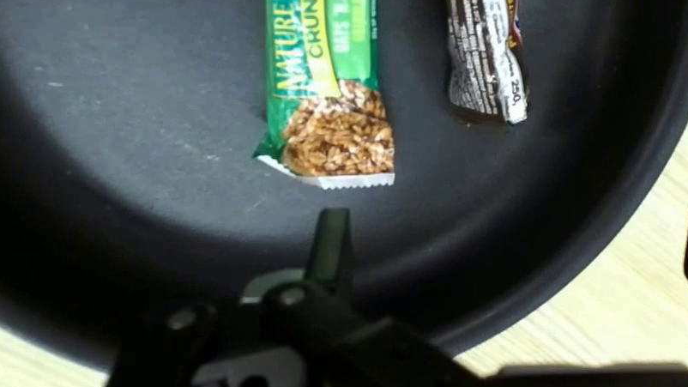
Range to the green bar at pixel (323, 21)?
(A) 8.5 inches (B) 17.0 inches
(A) 8.5 inches
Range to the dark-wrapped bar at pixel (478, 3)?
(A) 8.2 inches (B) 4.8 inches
(A) 8.2 inches
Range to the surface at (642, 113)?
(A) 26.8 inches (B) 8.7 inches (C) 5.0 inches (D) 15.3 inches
(B) 8.7 inches
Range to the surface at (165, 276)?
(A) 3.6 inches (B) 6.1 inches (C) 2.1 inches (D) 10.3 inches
(D) 10.3 inches
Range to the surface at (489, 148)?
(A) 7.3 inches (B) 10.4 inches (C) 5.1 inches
(B) 10.4 inches
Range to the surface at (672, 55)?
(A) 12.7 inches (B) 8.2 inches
(B) 8.2 inches
